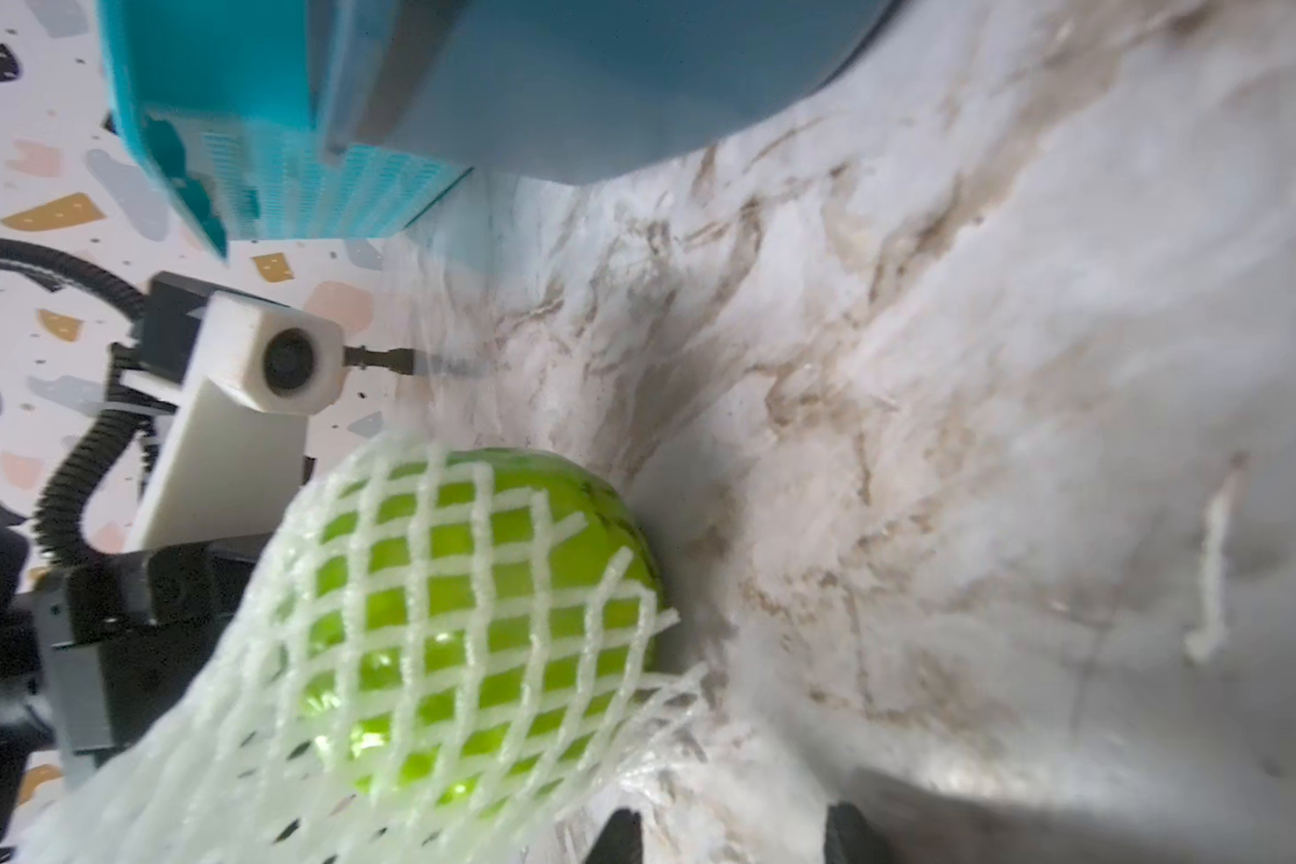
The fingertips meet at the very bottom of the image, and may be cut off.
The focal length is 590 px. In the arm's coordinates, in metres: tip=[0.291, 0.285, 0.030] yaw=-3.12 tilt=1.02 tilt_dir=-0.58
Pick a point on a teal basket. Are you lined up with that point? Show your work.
Teal basket: pixel (206, 48)
Spot straight below the gripper: (807, 812)
Offset right in the picture ≈ -0.132 m
Offset up in the picture ≈ 0.166 m
Picture right, in the arm's axes = (cos(yaw), sin(yaw)) = (cos(-3.12), sin(-3.12)) = (-1.000, -0.022)
Picture up, in the arm's axes = (-sin(yaw), cos(yaw)) = (0.022, -1.000)
Move = offset right * picture right + offset up * picture up = -0.132 * (-1.000, -0.022) + 0.166 * (0.022, -1.000) = (0.136, -0.163) m
New position = tip + move = (0.291, 0.285) + (0.136, -0.163) = (0.427, 0.122) m
Distance to move = sqrt(0.136^2 + (-0.163)^2) = 0.212 m
Lined up (within 0.02 m)? 0.212 >= 0.02, so no
